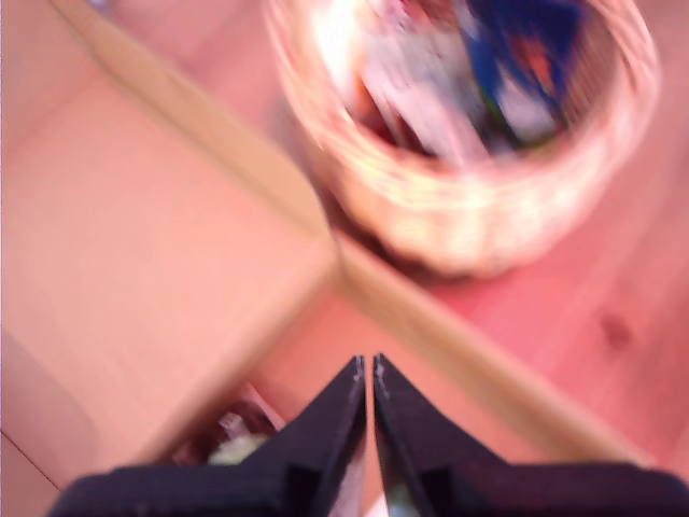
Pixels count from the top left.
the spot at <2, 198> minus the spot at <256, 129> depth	-9.0 cm
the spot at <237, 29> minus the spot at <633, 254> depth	8.5 cm
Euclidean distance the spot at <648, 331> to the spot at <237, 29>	38.5 cm
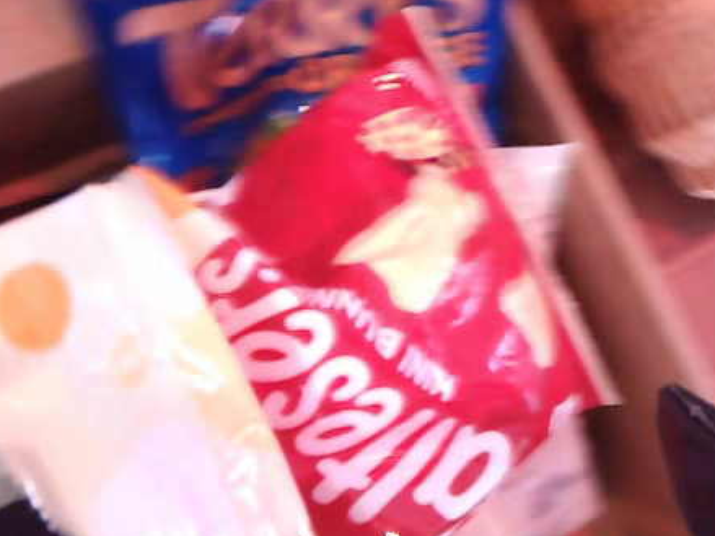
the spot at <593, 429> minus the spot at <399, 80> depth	8.7 cm
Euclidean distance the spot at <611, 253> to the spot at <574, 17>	10.7 cm
